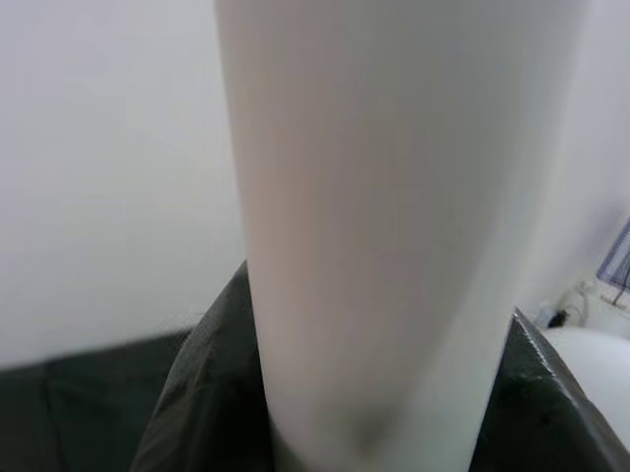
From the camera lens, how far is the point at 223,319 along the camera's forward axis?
0.067 m

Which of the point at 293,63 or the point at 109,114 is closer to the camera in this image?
the point at 293,63

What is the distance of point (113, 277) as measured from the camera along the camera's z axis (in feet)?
1.637

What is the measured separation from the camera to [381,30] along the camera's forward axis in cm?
4.6

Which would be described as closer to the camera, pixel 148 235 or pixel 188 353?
pixel 188 353

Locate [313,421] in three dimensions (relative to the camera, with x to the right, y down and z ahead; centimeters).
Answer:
(0.0, 2.7, 5.8)

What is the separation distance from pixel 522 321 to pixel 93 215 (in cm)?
46.9

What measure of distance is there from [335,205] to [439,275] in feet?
0.059

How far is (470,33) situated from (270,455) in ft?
0.211

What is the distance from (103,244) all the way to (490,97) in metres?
0.497

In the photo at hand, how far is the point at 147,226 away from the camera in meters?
0.491

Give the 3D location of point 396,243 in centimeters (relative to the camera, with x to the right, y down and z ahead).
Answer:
(1.1, 0.1, 5.5)

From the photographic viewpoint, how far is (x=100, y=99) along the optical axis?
0.402 metres

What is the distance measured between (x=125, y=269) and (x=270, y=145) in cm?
50.6

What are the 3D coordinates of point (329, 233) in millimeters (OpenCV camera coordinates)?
(2, 0, 56)

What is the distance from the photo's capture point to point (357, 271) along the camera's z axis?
0.187 feet

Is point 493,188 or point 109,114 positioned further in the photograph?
point 109,114

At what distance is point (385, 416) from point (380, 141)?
39 millimetres

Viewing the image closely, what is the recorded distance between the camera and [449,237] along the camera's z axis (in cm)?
5.5

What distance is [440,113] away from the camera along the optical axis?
0.049m

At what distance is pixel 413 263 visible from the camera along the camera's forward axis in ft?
0.184
